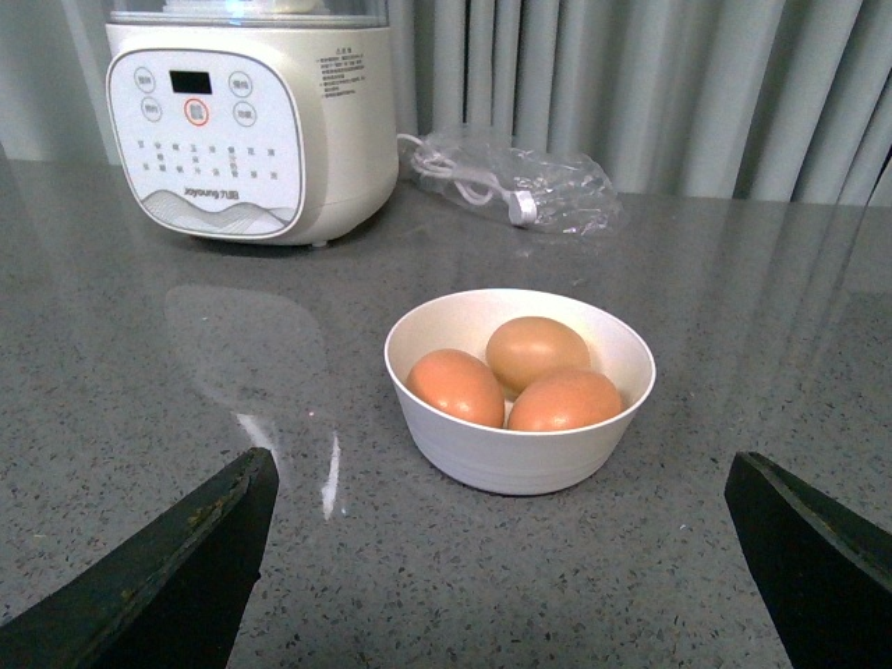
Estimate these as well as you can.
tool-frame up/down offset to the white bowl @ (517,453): Down: 2.9 in.
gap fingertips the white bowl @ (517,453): 4.5 in.
